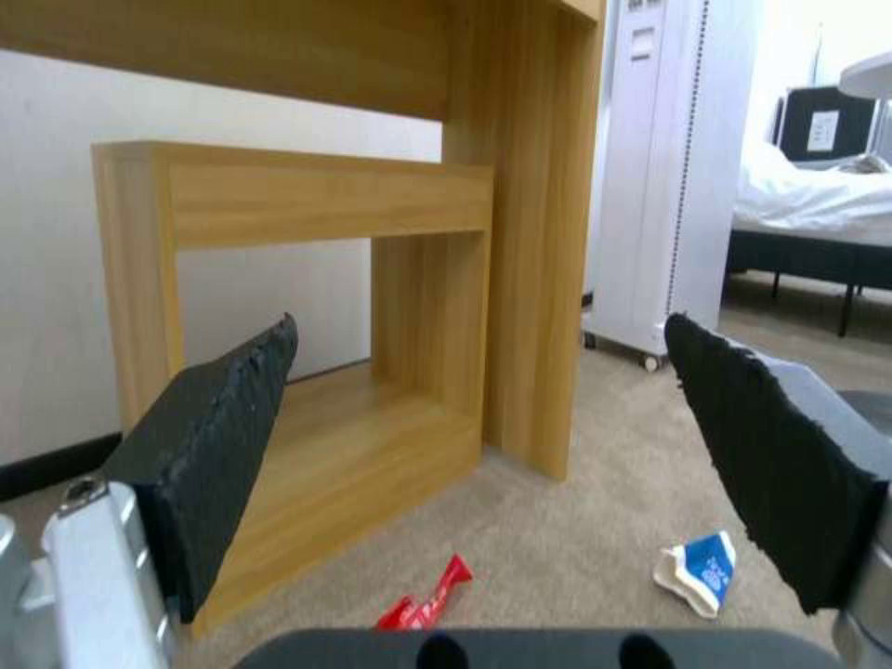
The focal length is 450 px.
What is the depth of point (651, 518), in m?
0.849
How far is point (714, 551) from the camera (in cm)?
70.9
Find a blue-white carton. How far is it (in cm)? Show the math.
Pixel: (697, 570)
Edge pixels: (660, 554), (731, 581)
Span in the image = √((731 − 660)² + (581 − 554)²) = 76 px
True span ≈ 11.3 cm
Depth = focal length × true span ÷ span in the image = 450 × 11.3 ÷ 76 = 66.9 cm
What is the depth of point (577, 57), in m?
0.797
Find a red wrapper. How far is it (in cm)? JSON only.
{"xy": [426, 609], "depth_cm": 61.0}
